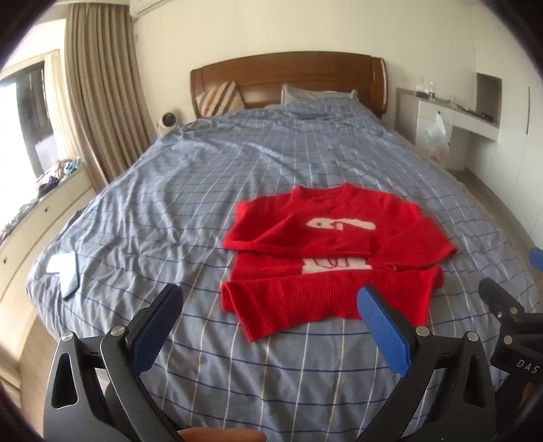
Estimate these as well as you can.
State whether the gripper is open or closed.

The gripper looks open.

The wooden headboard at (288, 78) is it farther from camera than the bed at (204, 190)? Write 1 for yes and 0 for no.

1

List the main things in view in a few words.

Bed, headboard, pillows, red cloth items, curtains, robotic arms.

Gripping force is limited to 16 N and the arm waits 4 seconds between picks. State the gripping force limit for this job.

The gripping force limit is 16 N.

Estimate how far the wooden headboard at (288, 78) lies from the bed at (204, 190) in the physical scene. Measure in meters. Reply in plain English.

The estimated distance from the wooden headboard at (288, 78) to the bed at (204, 190) is 1.514 m.

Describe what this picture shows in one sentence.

Dark robotic arms reach over a bed in a bright room, where red cloth items are spread out on the cover.

